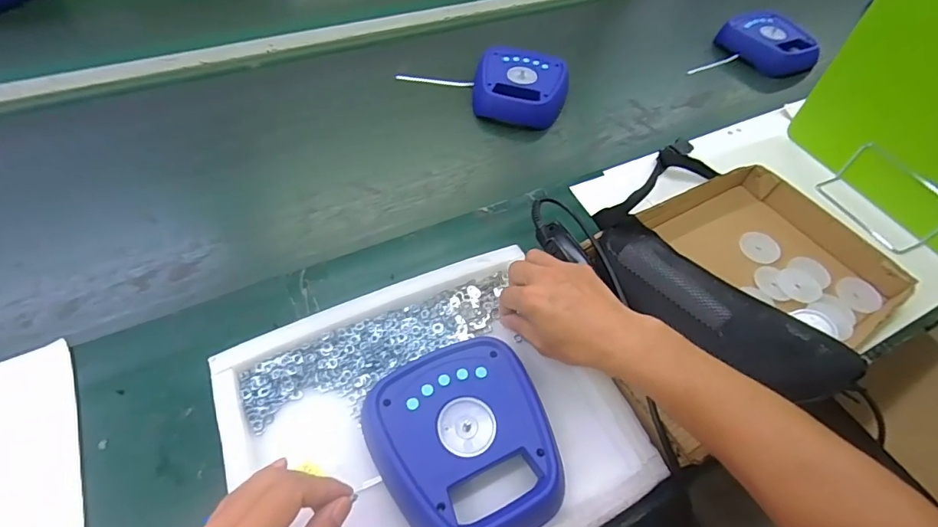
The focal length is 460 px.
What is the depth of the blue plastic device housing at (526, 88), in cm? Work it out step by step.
Edges: (474, 78), (566, 97)
True size ≈ 16.5 cm
Apparent size = √((566 - 474)² + (97 - 78)²) = 94 px
Depth = focal length × true size / apparent size = 460 × 16.5 / 94 = 80.7 cm
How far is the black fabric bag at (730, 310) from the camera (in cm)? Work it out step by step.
Edges: (600, 236), (848, 388)
True size ≈ 33.9 cm
Apparent size = √((848 - 600)² + (388 - 236)²) = 291 px
Depth = focal length × true size / apparent size = 460 × 33.9 / 291 = 53.6 cm
